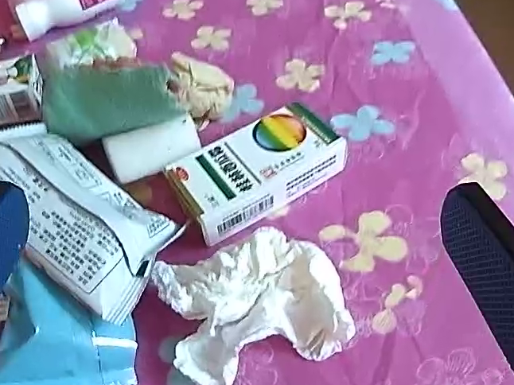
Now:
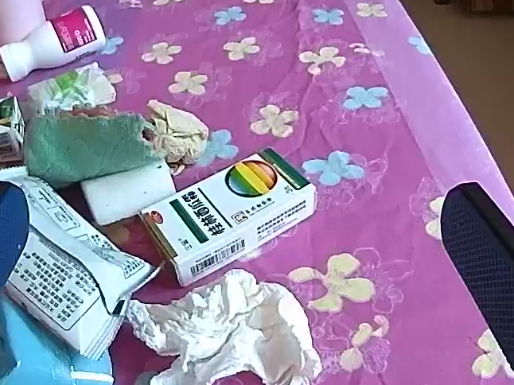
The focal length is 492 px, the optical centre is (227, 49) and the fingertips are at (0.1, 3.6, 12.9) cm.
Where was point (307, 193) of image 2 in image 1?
[337, 148]
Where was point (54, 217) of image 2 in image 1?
[74, 175]
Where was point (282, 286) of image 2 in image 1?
[313, 245]
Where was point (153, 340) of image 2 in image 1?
[179, 303]
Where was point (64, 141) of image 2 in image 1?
[84, 96]
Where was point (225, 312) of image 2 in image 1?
[254, 273]
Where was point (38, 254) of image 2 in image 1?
[58, 212]
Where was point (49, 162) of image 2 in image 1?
[69, 119]
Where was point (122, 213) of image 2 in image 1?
[145, 170]
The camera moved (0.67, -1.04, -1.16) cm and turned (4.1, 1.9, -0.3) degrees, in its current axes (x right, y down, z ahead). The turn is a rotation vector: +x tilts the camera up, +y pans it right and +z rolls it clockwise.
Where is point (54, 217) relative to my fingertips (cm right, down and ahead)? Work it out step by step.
Same point in image 1: (74, 175)
Lens distortion: too large to triangulate
Depth ≈ 27.1 cm
Right of the camera ≈ -10.4 cm
Down from the camera ≈ 10.1 cm
Offset = (right, down, depth) - fingertips = (-10.4, 10.1, 27.1) - (0.1, 3.6, 12.9) = (-10.5, 6.5, 14.2) cm
Between the fingers? no
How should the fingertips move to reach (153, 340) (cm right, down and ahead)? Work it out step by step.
Same point in image 1: (179, 303)
Lens distortion: too large to triangulate
Depth ≈ 21.8 cm
Right of the camera ≈ -3.8 cm
Down from the camera ≈ 14.9 cm
Offset = (right, down, depth) - fingertips = (-3.8, 14.9, 21.8) - (0.1, 3.6, 12.9) = (-3.9, 11.3, 8.9) cm
Between the fingers? no
